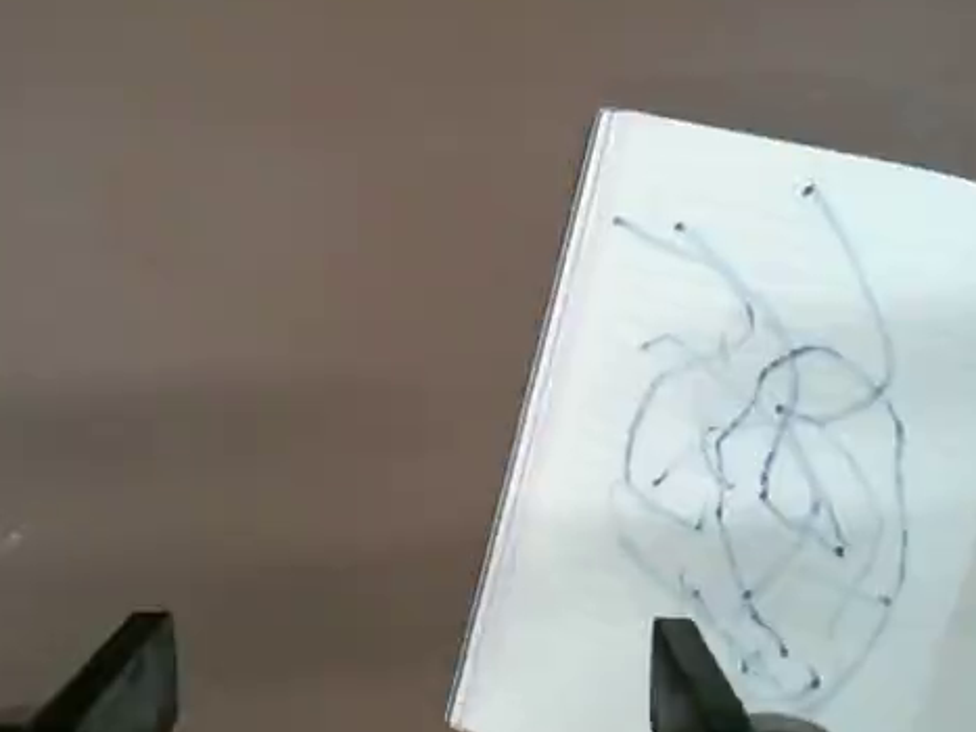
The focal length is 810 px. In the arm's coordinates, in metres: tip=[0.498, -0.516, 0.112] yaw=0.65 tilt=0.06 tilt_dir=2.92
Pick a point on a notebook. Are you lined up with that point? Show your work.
Notebook: pixel (793, 459)
Going straight down, the gripper lands at: (455, 489)
Offset right in the picture ≈ 0.107 m
Offset up in the picture ≈ 0.012 m
Picture right, in the arm's axes = (cos(yaw), sin(yaw)) = (cos(0.65), sin(0.65)) = (0.796, 0.605)
Picture up, in the arm's axes = (-sin(yaw), cos(yaw)) = (-0.605, 0.796)
Move = offset right × picture right + offset up × picture up = 0.107 × (0.796, 0.605) + 0.012 × (-0.605, 0.796) = (0.078, 0.074) m
New position = tip + move = (0.498, -0.516) + (0.078, 0.074) = (0.576, -0.442) m
Distance to move = √(0.078² + 0.074²) = 0.108 m
Lined up (within 0.02 m)? 0.108 ≥ 0.02, so no
